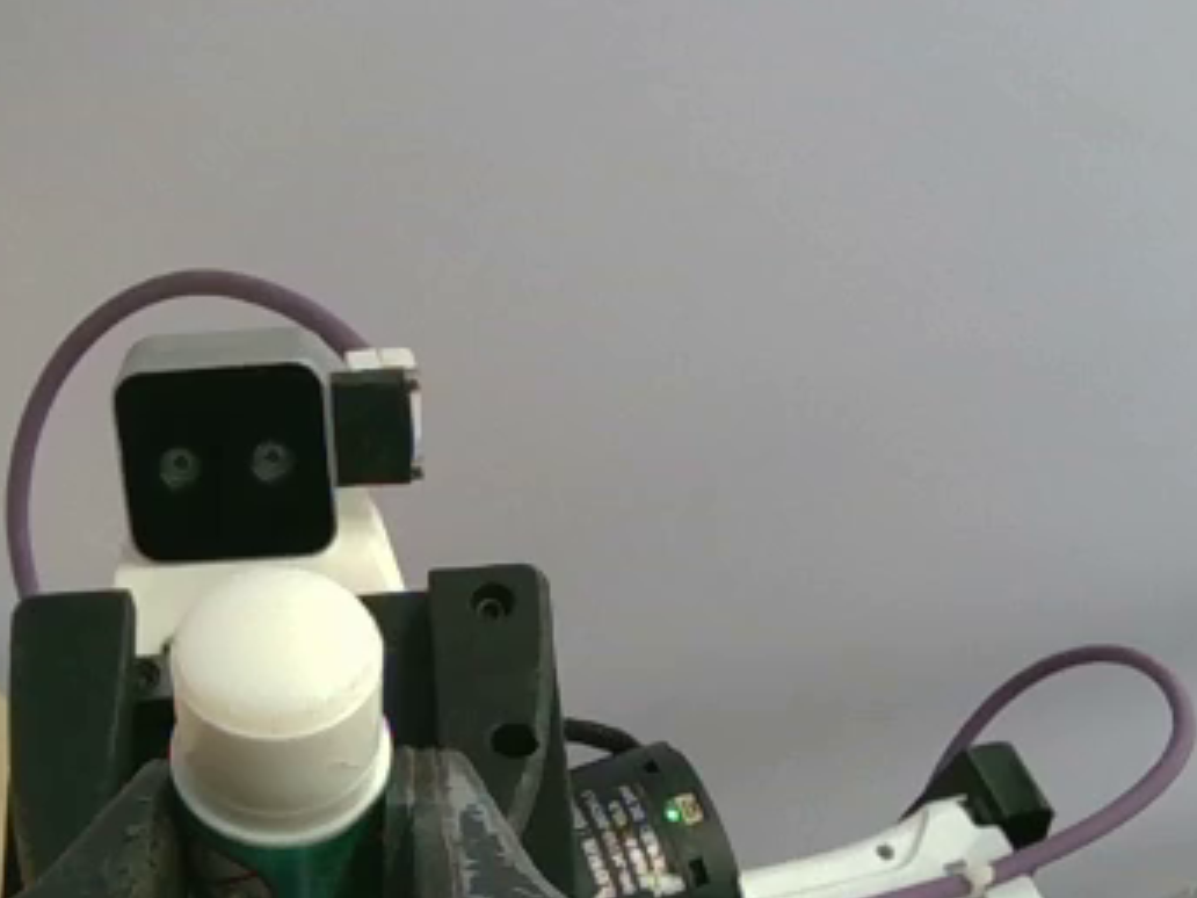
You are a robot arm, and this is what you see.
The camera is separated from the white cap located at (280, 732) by 4.6 in.
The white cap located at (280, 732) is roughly 0.6 in across.
